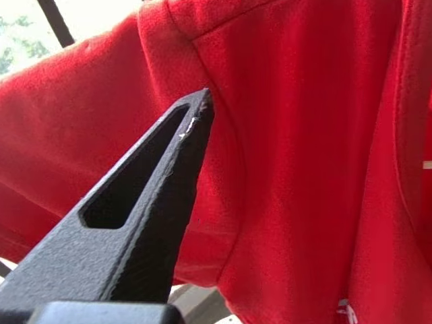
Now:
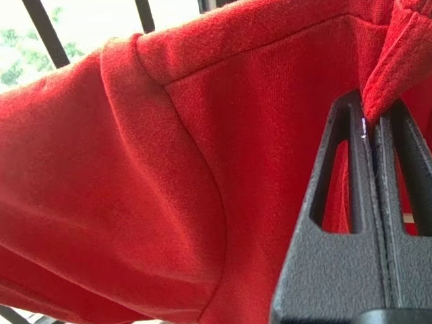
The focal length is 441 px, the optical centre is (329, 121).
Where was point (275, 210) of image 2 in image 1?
[293, 154]
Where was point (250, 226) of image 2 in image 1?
[271, 170]
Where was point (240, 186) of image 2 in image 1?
[262, 133]
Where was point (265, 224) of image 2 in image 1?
[285, 168]
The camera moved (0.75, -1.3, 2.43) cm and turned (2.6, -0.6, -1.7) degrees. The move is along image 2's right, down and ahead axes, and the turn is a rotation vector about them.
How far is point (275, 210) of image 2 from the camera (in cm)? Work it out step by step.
In image 1: (293, 154)
Lens distortion: small
Corrected for the turn = (293, 154) rotated by (-2.6, 0.6, 1.7) degrees = (296, 173)
Disparity in y = 173 − 210 = -37 px
Pixels from centre = 173 − 121 = 52 px
Depth = (focal length × move down − pixels from centre × move ahead) / disparity = (441 × (-1.3) − 52 × 2.43) / (-37) = (-573.3 − 126.36) / (-37) = -699.66 / (-37) = 18.9 cm
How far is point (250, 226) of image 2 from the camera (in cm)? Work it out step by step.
In image 1: (271, 170)
Lens distortion: small
Corrected for the turn = (271, 170) rotated by (-2.6, 0.6, 1.7) degrees = (274, 189)
Disparity in y = 189 − 226 = -37 px
Pixels from centre = 189 − 121 = 68 px
Depth = (focal length × move down − pixels from centre × move ahead) / disparity = (441 × (-1.3) − 68 × 2.43) / (-37) = (-573.3 − 165.24) / (-37) = -738.54 / (-37) = 20.0 cm
